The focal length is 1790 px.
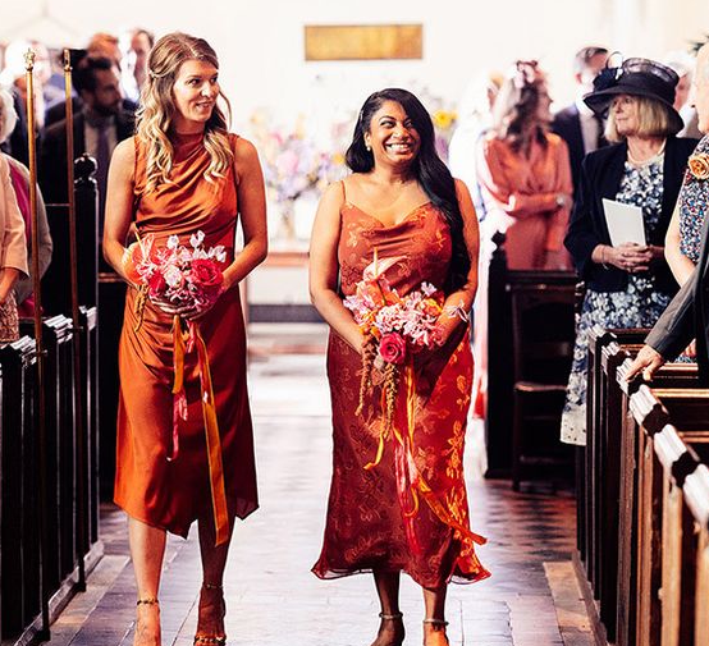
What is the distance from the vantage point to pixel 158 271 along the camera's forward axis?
5.14 meters

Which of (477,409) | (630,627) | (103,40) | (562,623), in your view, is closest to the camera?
(630,627)

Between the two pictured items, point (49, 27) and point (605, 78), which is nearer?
point (605, 78)

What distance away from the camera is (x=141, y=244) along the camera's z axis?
5182 millimetres

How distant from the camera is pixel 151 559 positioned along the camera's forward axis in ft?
17.4

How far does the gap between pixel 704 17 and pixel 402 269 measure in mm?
11919

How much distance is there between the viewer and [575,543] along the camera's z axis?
23.6ft

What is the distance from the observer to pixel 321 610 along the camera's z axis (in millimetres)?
6063

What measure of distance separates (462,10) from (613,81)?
10493 millimetres

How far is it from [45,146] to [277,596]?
2.75 metres

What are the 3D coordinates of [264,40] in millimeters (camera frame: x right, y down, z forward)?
(-861, -2700, 17053)

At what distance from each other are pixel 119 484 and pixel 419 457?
0.93 metres

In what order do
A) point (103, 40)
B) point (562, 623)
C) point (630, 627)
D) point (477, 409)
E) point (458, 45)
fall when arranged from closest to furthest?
point (630, 627), point (562, 623), point (103, 40), point (477, 409), point (458, 45)

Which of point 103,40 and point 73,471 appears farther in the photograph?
point 103,40

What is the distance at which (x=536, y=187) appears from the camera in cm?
988

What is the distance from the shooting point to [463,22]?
1705 centimetres

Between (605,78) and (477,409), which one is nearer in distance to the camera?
(605,78)

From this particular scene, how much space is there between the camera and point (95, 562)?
6766mm

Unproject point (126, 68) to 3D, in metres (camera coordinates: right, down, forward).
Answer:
(-1.30, -1.45, 10.18)

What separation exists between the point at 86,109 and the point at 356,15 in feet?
28.8

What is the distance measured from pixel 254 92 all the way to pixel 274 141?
91cm

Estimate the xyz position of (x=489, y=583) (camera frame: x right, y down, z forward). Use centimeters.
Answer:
(49, 95, 651)

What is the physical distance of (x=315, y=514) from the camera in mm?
7843
